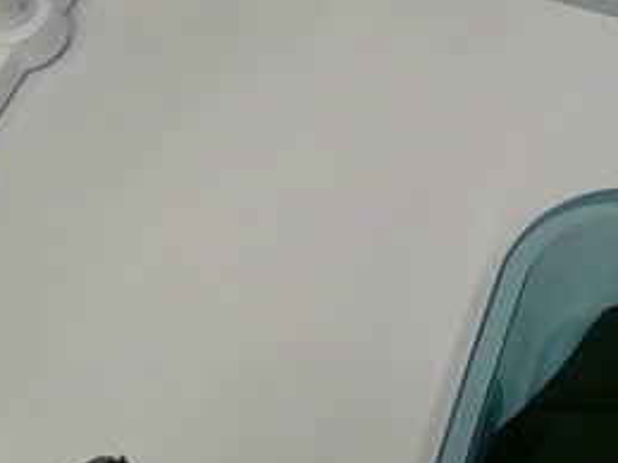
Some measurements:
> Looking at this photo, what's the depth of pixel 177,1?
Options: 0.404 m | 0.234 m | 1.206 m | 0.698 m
0.698 m
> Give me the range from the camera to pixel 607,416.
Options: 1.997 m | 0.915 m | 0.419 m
0.419 m
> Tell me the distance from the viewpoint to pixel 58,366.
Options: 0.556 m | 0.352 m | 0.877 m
0.556 m
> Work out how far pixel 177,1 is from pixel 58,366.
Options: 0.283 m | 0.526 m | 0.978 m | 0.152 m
0.283 m
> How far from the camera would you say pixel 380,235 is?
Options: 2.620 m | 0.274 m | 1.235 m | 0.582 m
0.582 m
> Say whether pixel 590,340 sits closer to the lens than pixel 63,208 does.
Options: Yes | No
Yes
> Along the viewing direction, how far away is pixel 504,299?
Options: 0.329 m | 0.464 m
0.464 m
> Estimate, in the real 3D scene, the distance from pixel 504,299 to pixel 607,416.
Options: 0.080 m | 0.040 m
0.080 m
